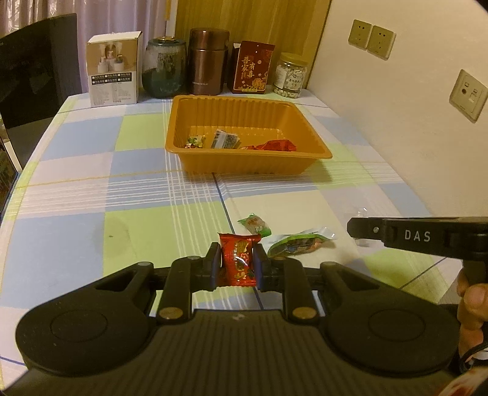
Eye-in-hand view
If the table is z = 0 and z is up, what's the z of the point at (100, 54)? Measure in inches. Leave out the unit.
5.9
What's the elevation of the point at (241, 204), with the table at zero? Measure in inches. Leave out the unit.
0.0
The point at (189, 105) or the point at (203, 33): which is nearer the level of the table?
point at (189, 105)
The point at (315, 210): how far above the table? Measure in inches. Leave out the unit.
0.0
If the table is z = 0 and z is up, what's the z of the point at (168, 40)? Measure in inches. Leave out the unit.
6.2
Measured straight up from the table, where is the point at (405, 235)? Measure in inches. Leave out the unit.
6.5
